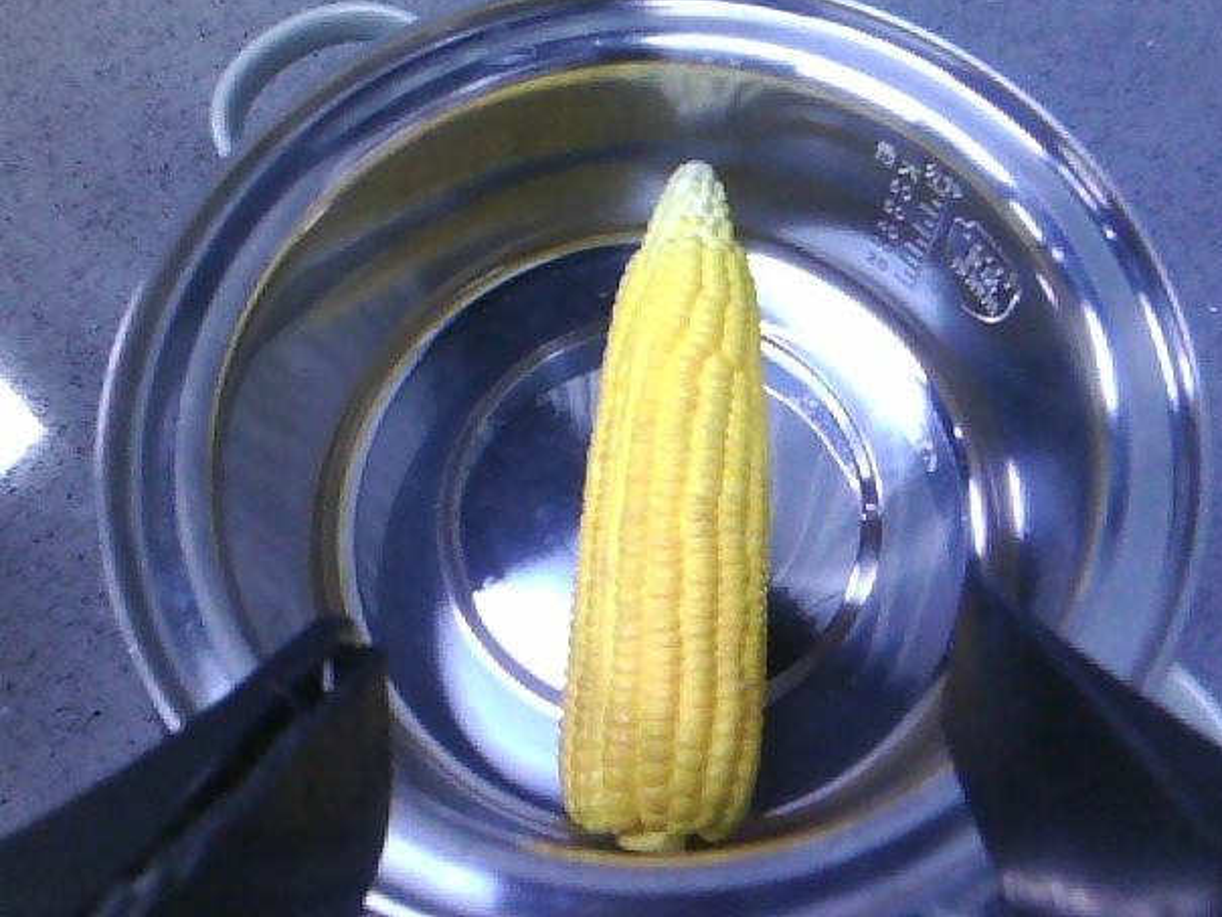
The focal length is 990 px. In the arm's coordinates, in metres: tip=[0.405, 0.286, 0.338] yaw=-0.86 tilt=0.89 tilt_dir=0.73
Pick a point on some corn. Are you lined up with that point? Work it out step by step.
Corn: at (678, 533)
Spot straight below the gripper: (682, 812)
Offset right in the picture ≈ 0.001 m
Offset up in the picture ≈ 0.057 m
Picture right, in the arm's axes = (cos(yaw), sin(yaw)) = (cos(-0.86), sin(-0.86)) = (0.652, -0.758)
Picture up, in the arm's axes = (-sin(yaw), cos(yaw)) = (0.758, 0.652)
Move = offset right × picture right + offset up × picture up = 0.001 × (0.652, -0.758) + 0.057 × (0.758, 0.652) = (0.044, 0.036) m
Target = tip + move = (0.405, 0.286) + (0.044, 0.036) = (0.449, 0.322) m
Length of the move = √(0.044² + 0.036²) = 0.057 m
Lined up (within 0.02 m)? 0.057 ≥ 0.02, so no
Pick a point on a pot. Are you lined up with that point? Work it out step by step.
Pot: at (266, 351)
Spot straight below the gripper: (682, 812)
Offset right in the picture ≈ -0.099 m
Offset up in the picture ≈ 0.107 m
Picture right, in the arm's axes = (cos(yaw), sin(yaw)) = (cos(-0.86), sin(-0.86)) = (0.652, -0.758)
Picture up, in the arm's axes = (-sin(yaw), cos(yaw)) = (0.758, 0.652)
Move = offset right × picture right + offset up × picture up = -0.099 × (0.652, -0.758) + 0.107 × (0.758, 0.652) = (0.017, 0.145) m
Target = tip + move = (0.405, 0.286) + (0.017, 0.145) = (0.422, 0.431) m
Length of the move = √(0.017² + 0.145²) = 0.146 m
Lined up (within 0.02 m)? 0.146 ≥ 0.02, so no
